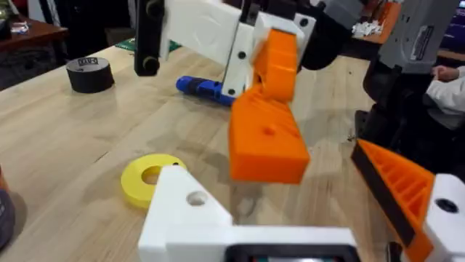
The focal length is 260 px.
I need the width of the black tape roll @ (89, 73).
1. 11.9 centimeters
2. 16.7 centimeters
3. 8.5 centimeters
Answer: 3.
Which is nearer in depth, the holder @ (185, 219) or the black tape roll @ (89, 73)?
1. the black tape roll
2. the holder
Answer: 2.
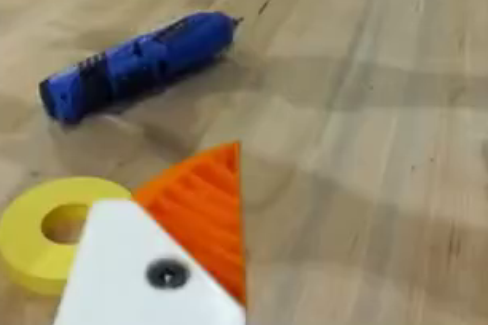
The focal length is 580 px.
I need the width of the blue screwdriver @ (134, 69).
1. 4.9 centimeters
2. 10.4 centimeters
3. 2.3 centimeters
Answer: 1.
